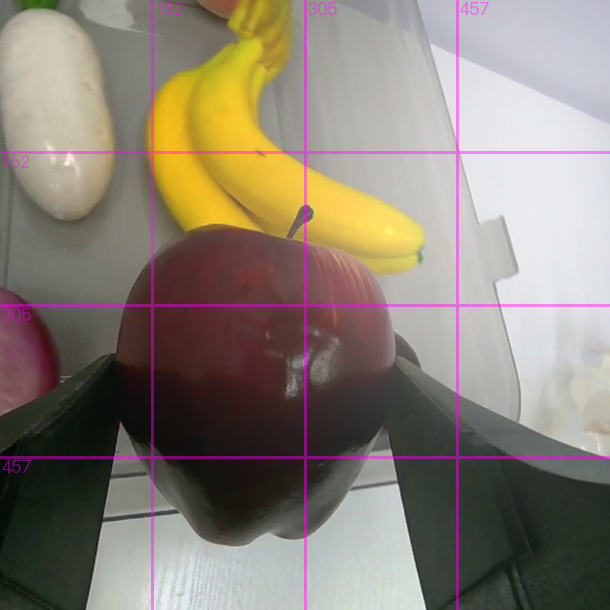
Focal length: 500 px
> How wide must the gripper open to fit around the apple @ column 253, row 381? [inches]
About 2.8 inches.
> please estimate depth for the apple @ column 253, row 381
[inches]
About 4.2 inches.
